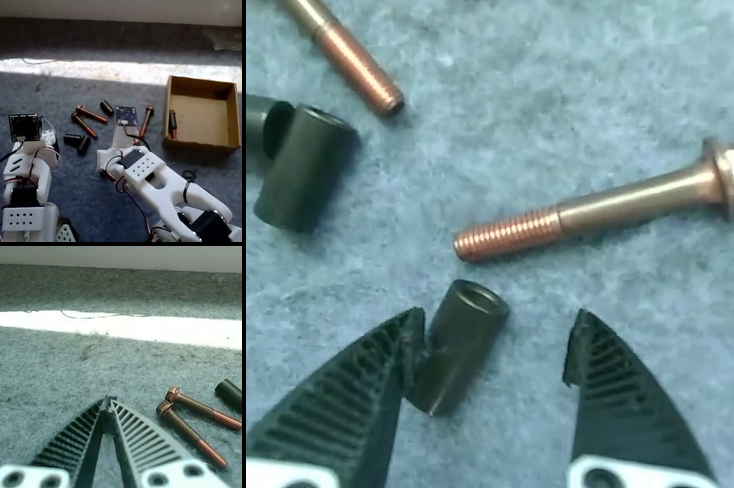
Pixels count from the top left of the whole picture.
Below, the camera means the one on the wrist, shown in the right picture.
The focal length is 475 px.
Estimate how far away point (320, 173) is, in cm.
13.3
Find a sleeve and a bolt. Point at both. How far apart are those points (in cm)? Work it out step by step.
Sleeve: pixel (454, 345), depth ≈ 12.3 cm
Bolt: pixel (605, 205), depth ≈ 11.6 cm
Offset across the image ≈ 5.2 cm
Depth offset = 12.3 - 11.6 = 0.7 cm
Straight-line distance = √(offset across the image² + depth offset²) = √(5.2² + 0.7²) = 5.2 cm
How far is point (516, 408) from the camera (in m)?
0.136
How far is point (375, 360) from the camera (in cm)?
10.5
